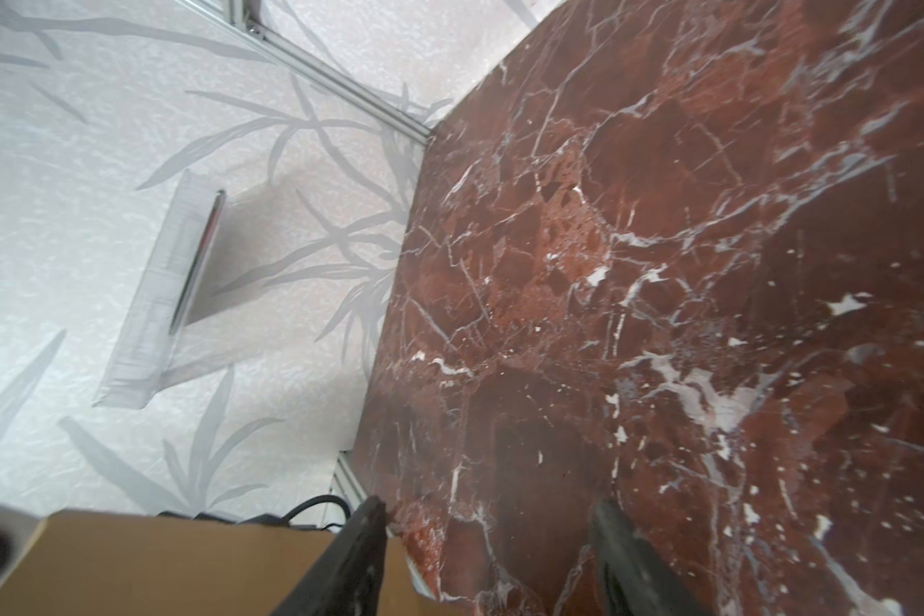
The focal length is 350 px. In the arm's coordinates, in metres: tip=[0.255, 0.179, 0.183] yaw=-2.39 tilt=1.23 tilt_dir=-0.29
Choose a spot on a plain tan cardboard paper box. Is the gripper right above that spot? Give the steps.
Plain tan cardboard paper box: at (243, 561)
Going straight down, the gripper lands at: (746, 509)
Gap right in the picture ≈ -0.136 m
Gap up in the picture ≈ -0.018 m
Picture right, in the arm's axes = (cos(yaw), sin(yaw)) = (cos(-2.39), sin(-2.39)) = (-0.731, -0.683)
Picture up, in the arm's axes = (-sin(yaw), cos(yaw)) = (0.683, -0.731)
Move = gap right × picture right + gap up × picture up = -0.136 × (-0.731, -0.683) + (-0.018) × (0.683, -0.731) = (0.087, 0.106) m
New position = tip + move = (0.255, 0.179) + (0.087, 0.106) = (0.342, 0.285) m
Length of the move = √(0.087² + 0.106²) = 0.137 m
Lined up (within 0.02 m)? 0.137 ≥ 0.02, so no
